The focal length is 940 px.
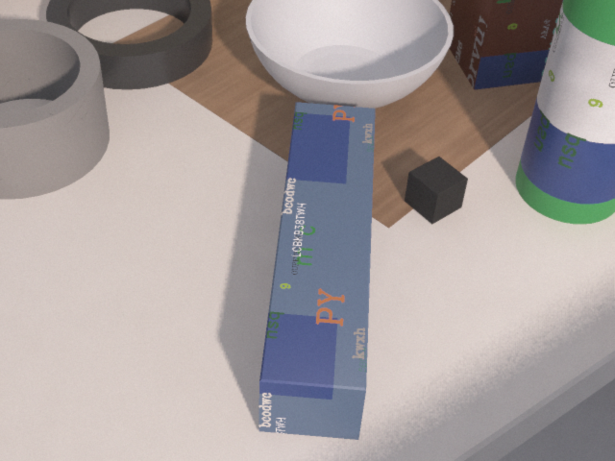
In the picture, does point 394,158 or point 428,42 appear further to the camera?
point 428,42

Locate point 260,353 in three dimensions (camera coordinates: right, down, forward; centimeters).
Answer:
(-2.1, 5.7, 43.0)

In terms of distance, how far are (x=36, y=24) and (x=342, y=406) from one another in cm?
28.8

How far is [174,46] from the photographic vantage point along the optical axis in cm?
55.5

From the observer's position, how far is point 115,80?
1.830ft

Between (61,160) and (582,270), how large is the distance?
275 millimetres

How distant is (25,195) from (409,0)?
26.1 cm

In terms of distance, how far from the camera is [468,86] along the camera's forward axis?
579mm

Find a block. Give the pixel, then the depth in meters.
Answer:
[435, 189], 0.480 meters

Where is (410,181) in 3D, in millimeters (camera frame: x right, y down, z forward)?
(54, -25, 492)

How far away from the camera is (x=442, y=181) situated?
0.484 meters

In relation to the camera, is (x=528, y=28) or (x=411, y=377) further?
(x=528, y=28)

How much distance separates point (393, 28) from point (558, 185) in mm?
167

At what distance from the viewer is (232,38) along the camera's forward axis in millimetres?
605

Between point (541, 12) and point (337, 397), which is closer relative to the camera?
point (337, 397)

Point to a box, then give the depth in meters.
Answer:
(321,278), 0.413 meters

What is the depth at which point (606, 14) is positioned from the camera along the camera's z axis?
0.413 m

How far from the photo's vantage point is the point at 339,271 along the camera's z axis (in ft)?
1.365

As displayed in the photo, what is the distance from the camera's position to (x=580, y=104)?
0.448 metres
